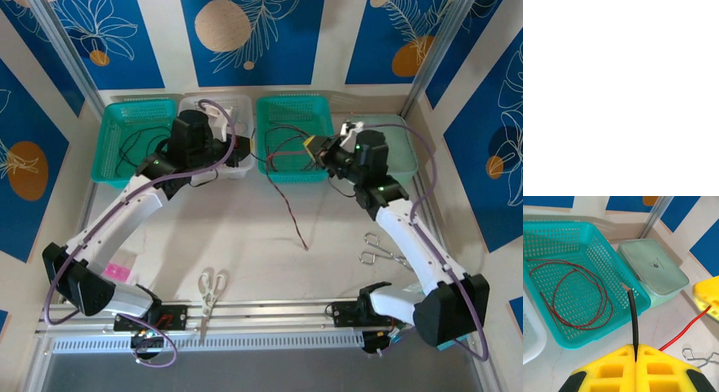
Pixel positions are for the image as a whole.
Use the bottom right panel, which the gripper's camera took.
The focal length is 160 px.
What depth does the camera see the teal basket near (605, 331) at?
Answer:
That's 34.3 cm.
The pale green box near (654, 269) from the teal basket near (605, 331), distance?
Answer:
I'd say 31.9 cm.
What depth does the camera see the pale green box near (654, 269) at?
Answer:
It's roughly 56.9 cm from the lens.
